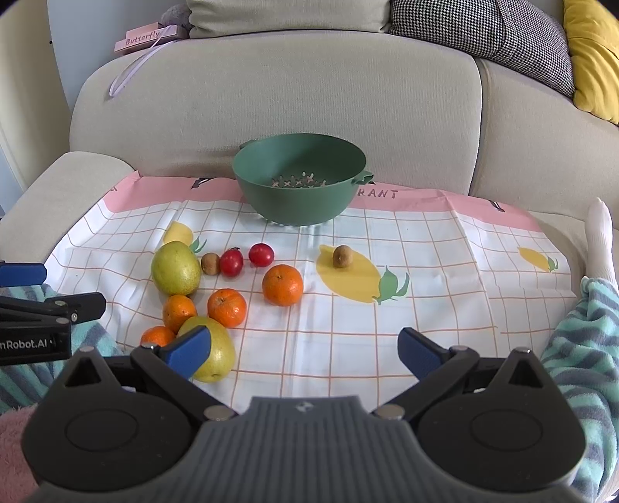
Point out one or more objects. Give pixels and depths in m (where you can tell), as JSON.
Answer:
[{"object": "checked lemon-print cloth", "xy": [424, 271], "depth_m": 0.357}, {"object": "dark green plastic colander bowl", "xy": [300, 181]}]

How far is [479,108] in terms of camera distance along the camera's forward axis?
0.440 metres

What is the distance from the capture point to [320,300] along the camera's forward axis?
335mm

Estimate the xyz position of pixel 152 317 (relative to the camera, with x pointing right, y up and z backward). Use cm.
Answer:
(-19.4, -7.1, -32.0)

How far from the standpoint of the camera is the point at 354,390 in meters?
0.266

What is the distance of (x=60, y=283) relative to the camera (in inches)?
13.52

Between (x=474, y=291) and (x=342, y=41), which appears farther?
(x=342, y=41)

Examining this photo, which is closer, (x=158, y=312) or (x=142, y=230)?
(x=158, y=312)

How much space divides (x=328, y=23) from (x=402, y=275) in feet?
1.597

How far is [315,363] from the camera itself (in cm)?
28.8

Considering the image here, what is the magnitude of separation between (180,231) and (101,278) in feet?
0.476

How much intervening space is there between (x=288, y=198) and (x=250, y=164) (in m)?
0.142

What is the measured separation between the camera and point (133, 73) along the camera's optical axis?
44.7 centimetres

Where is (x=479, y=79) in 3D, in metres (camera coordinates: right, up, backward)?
(0.345, 0.362, -0.420)

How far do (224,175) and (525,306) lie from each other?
0.573 meters

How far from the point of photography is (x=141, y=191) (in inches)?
20.48

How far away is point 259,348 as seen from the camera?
29.9cm

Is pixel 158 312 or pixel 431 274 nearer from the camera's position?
pixel 158 312
